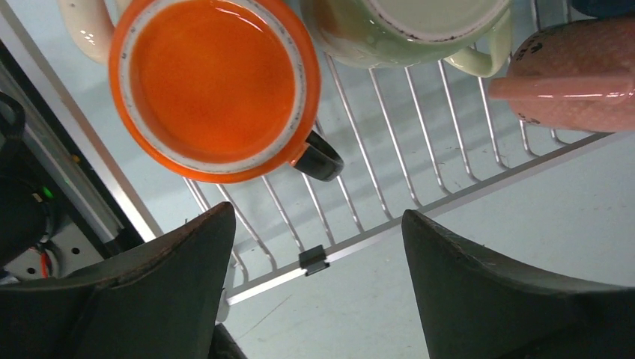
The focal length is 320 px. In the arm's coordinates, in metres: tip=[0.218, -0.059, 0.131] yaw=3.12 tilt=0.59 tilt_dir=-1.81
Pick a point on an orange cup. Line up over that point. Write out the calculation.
Orange cup: pixel (215, 69)
Where the gripper would land: (295, 156)
Offset right in the picture ~ -0.038 m
Offset up in the picture ~ 0.065 m
Picture right, in the arm's axes = (cos(yaw), sin(yaw)) = (cos(3.12), sin(3.12)) = (-1.000, 0.022)
Picture up, in the arm's axes = (-sin(yaw), cos(yaw)) = (-0.022, -1.000)
Move = offset right * picture right + offset up * picture up = -0.038 * (-1.000, 0.022) + 0.065 * (-0.022, -1.000) = (0.037, -0.066) m
Target = tip + move = (0.218, -0.059) + (0.037, -0.066) = (0.255, -0.125) m
Length of the move = sqrt(0.037**2 + (-0.066)**2) = 0.076 m
Lined up to begin with (within 0.02 m)? 0.076 >= 0.02, so no
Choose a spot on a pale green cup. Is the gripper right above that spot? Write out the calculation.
Pale green cup: pixel (374, 33)
Where the gripper would land: (295, 156)
Offset right in the picture ~ 0.023 m
Offset up in the picture ~ 0.079 m
Picture right, in the arm's axes = (cos(yaw), sin(yaw)) = (cos(3.12), sin(3.12)) = (-1.000, 0.022)
Picture up, in the arm's axes = (-sin(yaw), cos(yaw)) = (-0.022, -1.000)
Move = offset right * picture right + offset up * picture up = 0.023 * (-1.000, 0.022) + 0.079 * (-0.022, -1.000) = (-0.025, -0.078) m
Target = tip + move = (0.218, -0.059) + (-0.025, -0.078) = (0.193, -0.137) m
Length of the move = sqrt((-0.025)**2 + (-0.078)**2) = 0.082 m
Lined up (within 0.02 m)? 0.082 >= 0.02, so no
